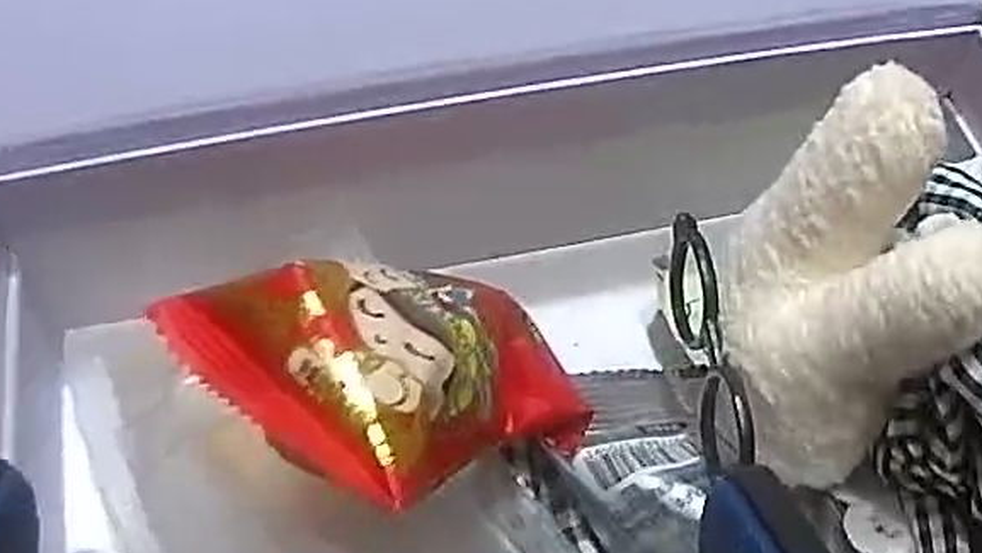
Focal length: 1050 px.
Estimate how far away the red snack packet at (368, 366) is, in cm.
14.7
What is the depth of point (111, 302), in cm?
22.6
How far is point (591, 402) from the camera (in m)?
0.180
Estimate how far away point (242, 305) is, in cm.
14.8
